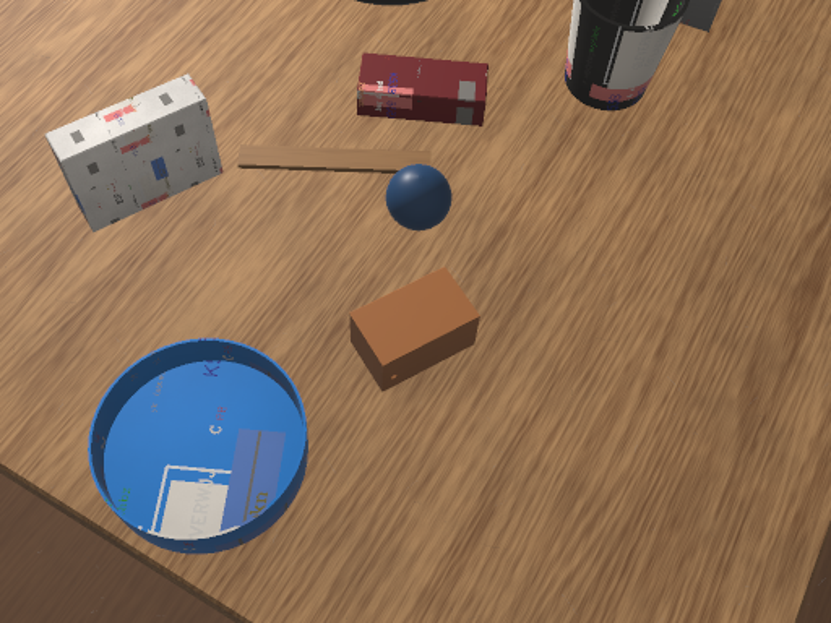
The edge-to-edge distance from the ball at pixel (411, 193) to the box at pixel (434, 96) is 6.1 cm.
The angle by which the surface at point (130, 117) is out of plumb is 90 deg.
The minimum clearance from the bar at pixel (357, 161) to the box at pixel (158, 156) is 1.1 cm.
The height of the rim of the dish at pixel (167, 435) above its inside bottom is 2.5 cm.
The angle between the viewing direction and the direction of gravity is 30 deg.
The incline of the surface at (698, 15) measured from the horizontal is 90 deg.
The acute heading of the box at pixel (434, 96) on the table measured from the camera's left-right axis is 5 deg.
